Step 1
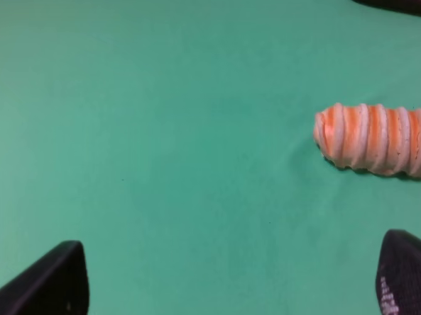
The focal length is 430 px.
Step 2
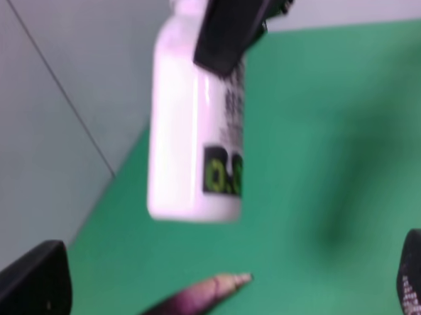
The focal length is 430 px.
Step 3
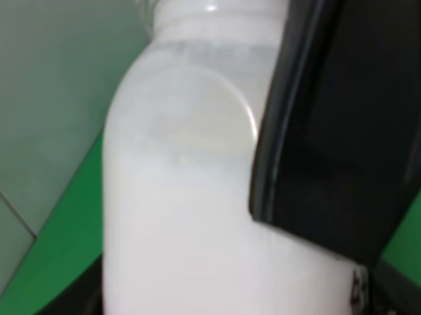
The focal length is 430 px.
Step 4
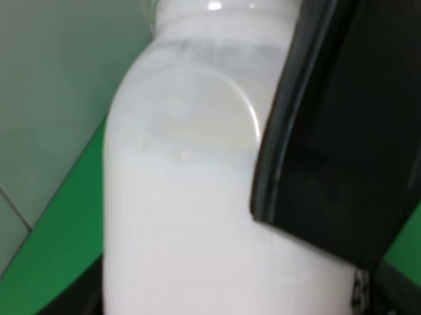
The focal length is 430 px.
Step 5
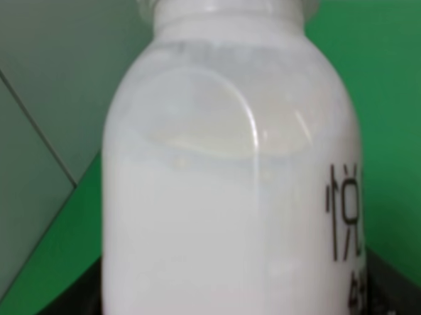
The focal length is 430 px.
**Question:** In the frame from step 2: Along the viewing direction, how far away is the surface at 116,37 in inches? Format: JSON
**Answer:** {"answer_in": 22.6}

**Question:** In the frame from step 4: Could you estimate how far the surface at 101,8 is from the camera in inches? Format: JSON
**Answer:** {"answer_in": 21.7}

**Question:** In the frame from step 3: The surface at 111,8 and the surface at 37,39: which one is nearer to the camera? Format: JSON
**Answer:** {"answer": "surface at 37,39"}

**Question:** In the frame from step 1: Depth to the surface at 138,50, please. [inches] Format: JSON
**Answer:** {"answer_in": 14.4}

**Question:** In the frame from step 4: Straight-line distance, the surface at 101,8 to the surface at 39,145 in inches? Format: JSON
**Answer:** {"answer_in": 7.4}

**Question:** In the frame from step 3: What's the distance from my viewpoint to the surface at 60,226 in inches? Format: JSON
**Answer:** {"answer_in": 20.0}

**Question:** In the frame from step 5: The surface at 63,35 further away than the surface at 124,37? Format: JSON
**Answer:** {"answer": false}

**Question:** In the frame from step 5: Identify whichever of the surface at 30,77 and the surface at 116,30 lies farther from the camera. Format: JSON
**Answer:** {"answer": "surface at 116,30"}

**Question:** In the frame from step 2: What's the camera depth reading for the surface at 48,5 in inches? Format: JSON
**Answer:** {"answer_in": 18.6}

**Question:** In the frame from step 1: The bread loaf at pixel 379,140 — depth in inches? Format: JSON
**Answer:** {"answer_in": 11.2}

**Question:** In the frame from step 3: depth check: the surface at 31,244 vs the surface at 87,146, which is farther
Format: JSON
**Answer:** {"answer": "surface at 87,146"}

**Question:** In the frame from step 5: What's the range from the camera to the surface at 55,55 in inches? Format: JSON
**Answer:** {"answer_in": 17.1}

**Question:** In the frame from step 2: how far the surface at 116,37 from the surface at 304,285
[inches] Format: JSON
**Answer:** {"answer_in": 15.8}

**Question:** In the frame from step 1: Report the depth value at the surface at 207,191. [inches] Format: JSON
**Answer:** {"answer_in": 12.0}

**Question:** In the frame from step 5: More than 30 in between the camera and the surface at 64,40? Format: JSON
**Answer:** {"answer": false}

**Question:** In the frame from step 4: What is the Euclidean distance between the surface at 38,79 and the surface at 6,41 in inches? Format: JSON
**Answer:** {"answer_in": 2.1}

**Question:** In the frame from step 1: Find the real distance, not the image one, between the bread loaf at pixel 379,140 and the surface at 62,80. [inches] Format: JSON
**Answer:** {"answer_in": 9.7}

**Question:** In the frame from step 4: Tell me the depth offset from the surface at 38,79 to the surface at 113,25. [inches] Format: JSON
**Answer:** {"answer_in": 3.7}

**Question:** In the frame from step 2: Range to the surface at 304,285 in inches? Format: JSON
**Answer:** {"answer_in": 13.8}

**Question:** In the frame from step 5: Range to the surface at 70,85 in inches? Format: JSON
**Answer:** {"answer_in": 17.9}

